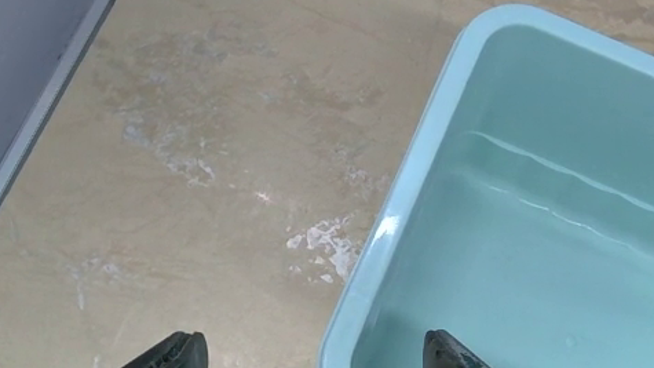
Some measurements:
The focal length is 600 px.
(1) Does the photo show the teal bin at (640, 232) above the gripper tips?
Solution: Yes.
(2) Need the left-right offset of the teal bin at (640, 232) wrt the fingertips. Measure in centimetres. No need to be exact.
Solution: Right: 21 centimetres.
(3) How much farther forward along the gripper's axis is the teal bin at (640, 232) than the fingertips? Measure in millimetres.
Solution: 187 millimetres.
